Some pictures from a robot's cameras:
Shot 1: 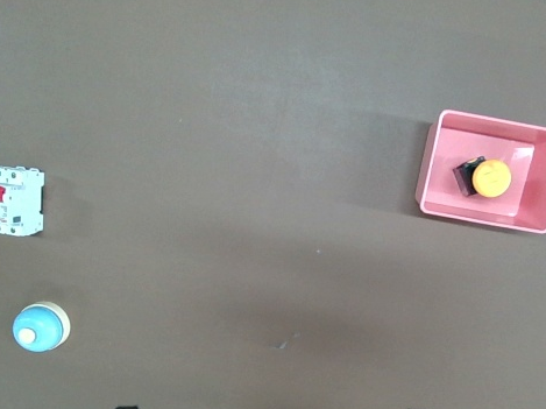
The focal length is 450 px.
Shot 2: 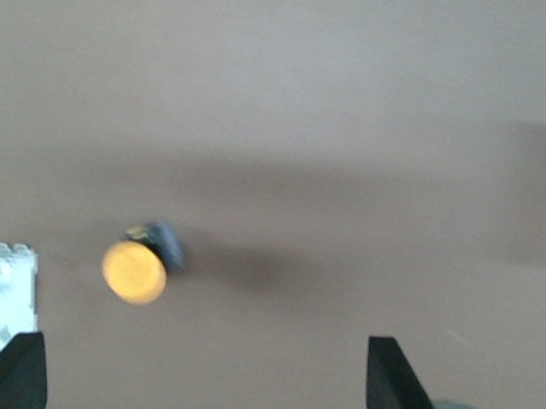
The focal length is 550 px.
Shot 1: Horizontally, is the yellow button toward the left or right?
right

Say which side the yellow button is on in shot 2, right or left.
left

